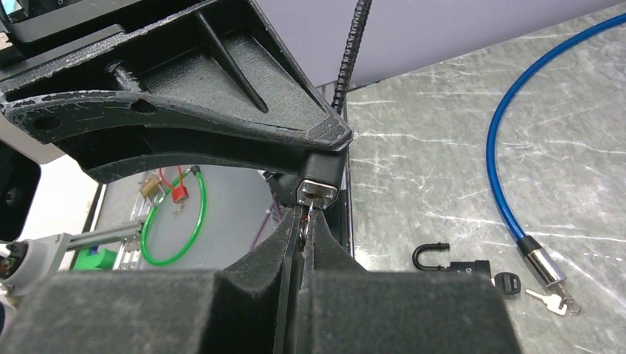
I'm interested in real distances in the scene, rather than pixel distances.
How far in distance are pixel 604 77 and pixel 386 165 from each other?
345 millimetres

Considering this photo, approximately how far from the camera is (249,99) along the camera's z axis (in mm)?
132

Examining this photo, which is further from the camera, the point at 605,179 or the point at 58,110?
the point at 605,179

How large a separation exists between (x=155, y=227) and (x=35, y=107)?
2.339ft

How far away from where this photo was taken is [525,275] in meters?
0.40

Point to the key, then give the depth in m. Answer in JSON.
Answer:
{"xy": [311, 209], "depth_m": 0.139}

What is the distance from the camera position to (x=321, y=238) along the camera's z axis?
0.339ft

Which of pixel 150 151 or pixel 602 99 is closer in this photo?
pixel 150 151

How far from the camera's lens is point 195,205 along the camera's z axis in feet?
2.36

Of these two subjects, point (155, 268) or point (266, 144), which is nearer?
point (266, 144)

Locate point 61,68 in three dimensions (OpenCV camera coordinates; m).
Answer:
(-0.090, -0.037, 0.110)

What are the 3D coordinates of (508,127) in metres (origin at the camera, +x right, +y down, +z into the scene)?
(0.299, -0.075, 0.499)

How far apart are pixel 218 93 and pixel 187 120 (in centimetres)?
1.7

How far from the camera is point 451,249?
0.45 meters

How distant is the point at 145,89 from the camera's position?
0.394 feet

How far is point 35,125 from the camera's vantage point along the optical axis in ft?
0.37

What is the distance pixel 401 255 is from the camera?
0.48m

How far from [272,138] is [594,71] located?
583mm
